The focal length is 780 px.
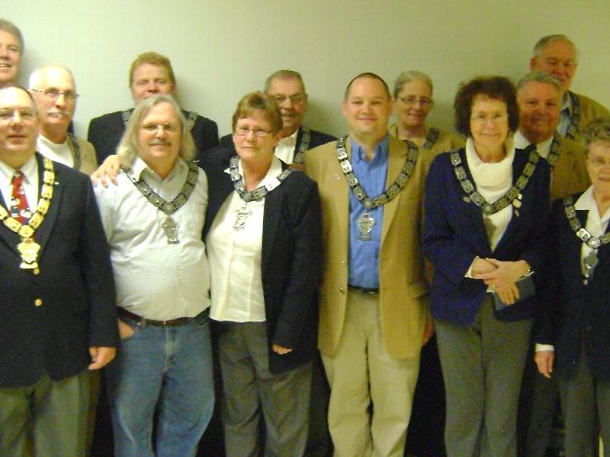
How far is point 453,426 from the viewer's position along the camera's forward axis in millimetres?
2889

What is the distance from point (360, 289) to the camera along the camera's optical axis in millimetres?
2908

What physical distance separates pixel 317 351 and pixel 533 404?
0.86 metres

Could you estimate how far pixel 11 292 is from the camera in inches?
95.7

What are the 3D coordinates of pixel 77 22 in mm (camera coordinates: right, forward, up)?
(-1008, 3442, 913)

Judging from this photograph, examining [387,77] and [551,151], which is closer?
[551,151]

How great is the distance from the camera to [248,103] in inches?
108

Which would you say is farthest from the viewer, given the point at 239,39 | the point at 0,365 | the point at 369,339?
the point at 239,39

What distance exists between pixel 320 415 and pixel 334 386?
1.39ft

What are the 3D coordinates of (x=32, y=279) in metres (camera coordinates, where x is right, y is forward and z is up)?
(-0.85, 2.45, -0.16)

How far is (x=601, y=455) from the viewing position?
3.83 metres

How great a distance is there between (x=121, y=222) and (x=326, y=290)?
0.79 meters

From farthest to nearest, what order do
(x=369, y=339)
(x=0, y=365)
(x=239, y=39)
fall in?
(x=239, y=39)
(x=369, y=339)
(x=0, y=365)

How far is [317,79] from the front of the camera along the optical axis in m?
3.64

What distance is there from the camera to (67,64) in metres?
3.47

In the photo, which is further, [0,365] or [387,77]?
[387,77]

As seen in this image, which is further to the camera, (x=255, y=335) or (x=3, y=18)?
(x=3, y=18)

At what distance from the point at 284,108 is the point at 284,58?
0.43m

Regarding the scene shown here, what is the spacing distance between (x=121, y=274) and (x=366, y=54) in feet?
5.39

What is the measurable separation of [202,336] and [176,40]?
1.41m

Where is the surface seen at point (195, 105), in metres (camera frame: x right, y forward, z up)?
(-0.51, 3.58, 0.56)

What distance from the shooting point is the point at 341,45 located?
3.63 m

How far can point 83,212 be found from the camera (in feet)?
8.43
